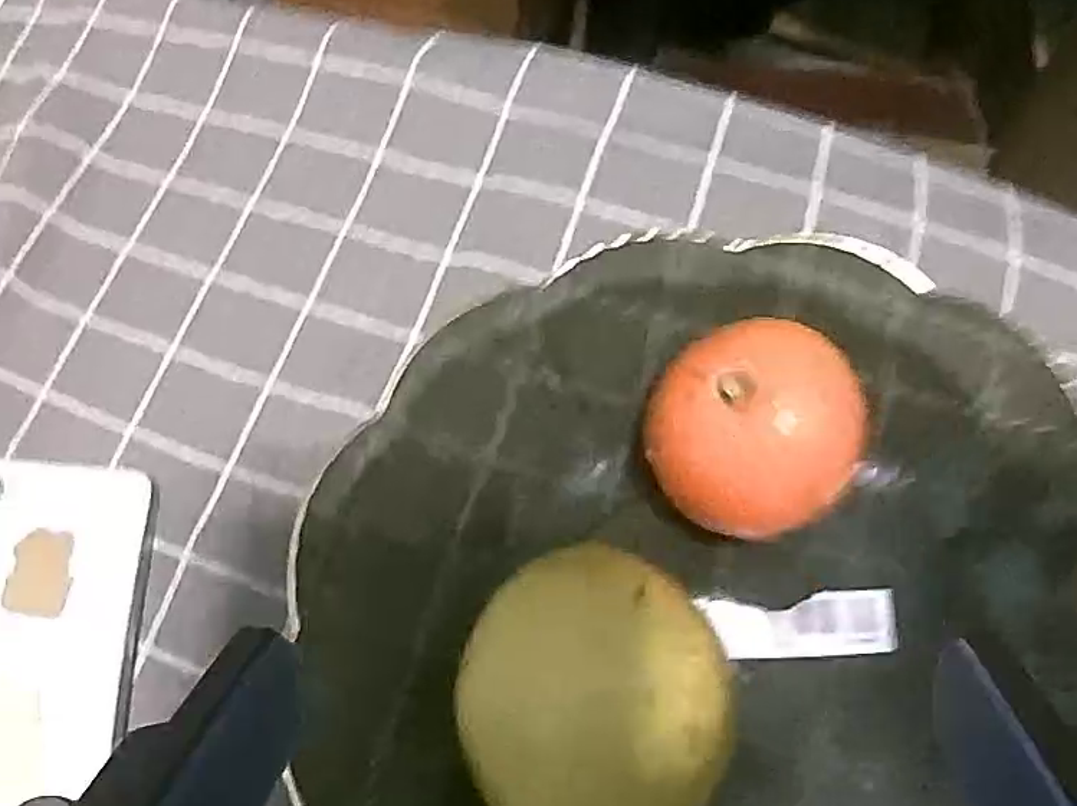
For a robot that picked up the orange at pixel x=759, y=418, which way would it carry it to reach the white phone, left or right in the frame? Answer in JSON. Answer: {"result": "left"}
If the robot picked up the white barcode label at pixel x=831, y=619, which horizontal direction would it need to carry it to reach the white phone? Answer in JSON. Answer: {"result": "left"}
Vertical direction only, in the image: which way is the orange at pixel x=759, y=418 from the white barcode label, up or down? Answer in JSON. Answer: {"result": "up"}
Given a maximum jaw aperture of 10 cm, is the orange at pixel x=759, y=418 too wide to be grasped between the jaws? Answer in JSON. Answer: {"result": false}
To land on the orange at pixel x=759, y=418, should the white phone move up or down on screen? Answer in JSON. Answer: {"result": "up"}
